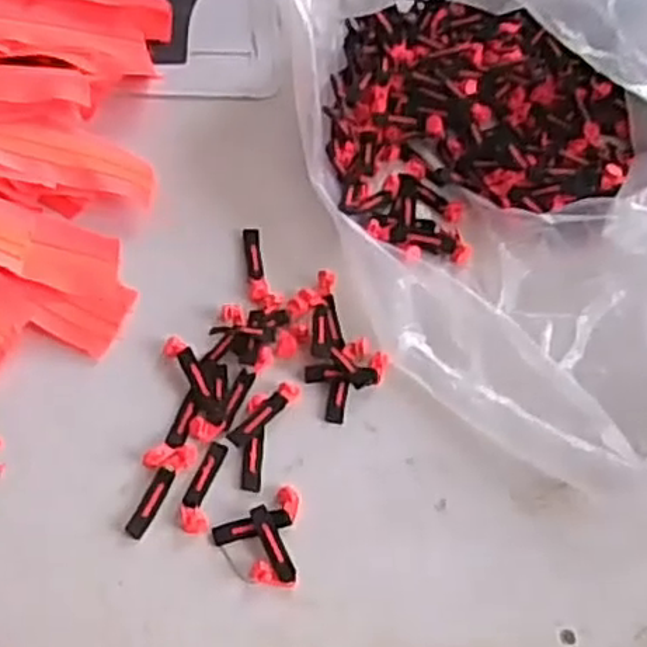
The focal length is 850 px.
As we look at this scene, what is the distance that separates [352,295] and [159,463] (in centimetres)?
18.8

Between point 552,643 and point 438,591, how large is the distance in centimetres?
6.7

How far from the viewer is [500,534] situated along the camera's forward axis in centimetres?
52.0

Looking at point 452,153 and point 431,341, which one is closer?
point 431,341

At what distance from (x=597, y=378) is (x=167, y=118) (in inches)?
14.92

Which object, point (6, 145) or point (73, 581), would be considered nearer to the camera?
point (73, 581)

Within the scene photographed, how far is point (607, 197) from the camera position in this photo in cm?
66.5

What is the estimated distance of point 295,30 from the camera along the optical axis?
25.43 inches

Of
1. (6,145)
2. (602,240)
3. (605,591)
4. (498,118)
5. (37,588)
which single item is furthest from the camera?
(498,118)

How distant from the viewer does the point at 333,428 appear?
542 mm

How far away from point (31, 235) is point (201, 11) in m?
0.305

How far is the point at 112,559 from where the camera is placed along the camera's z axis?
0.466 m

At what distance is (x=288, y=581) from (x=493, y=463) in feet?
0.514

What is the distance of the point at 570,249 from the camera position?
25.32 inches

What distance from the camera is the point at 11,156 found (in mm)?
578

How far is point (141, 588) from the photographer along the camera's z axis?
0.459 m

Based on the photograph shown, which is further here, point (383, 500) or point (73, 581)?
point (383, 500)

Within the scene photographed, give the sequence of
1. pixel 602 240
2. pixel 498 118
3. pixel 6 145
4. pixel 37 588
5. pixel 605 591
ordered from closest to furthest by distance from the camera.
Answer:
pixel 37 588 → pixel 605 591 → pixel 6 145 → pixel 602 240 → pixel 498 118

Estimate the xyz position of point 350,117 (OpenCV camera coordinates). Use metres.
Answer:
(0.016, -0.156, 0.695)

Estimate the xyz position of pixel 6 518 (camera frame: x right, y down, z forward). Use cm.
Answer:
(-18.7, 11.5, 47.0)

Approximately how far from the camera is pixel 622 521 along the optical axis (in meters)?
0.524

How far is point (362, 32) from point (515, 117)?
0.456 feet

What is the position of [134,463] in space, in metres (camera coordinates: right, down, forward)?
(-0.116, 0.086, 0.501)
